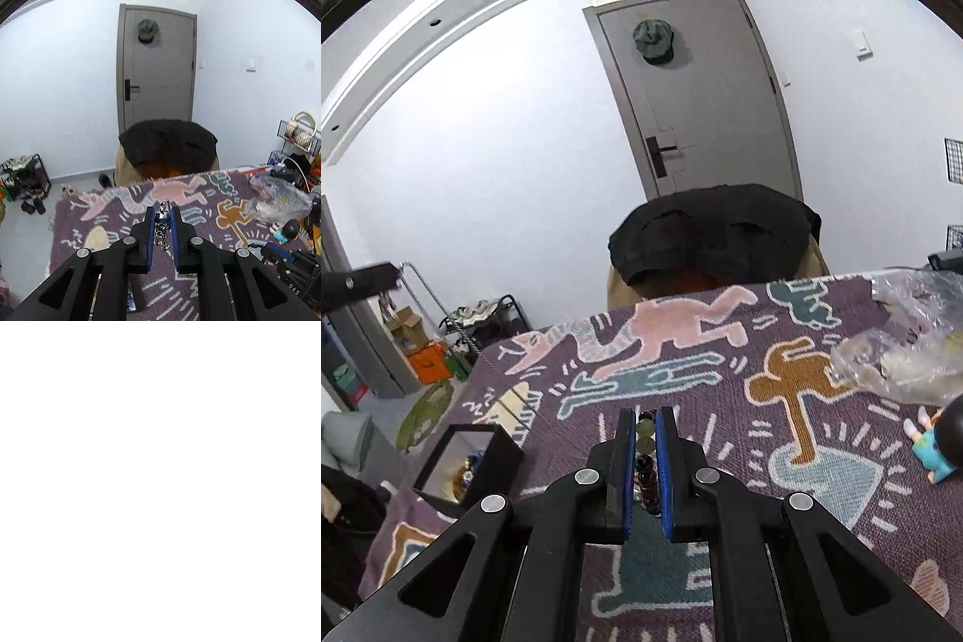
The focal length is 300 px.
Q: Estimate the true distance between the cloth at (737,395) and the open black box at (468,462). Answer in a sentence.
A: That's roughly 33.7 centimeters.
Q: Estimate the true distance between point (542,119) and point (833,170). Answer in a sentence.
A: That's roughly 150.0 centimeters.
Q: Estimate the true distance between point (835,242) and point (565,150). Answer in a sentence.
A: That's roughly 148.2 centimeters.
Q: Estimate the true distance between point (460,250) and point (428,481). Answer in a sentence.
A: That's roughly 189.8 centimeters.
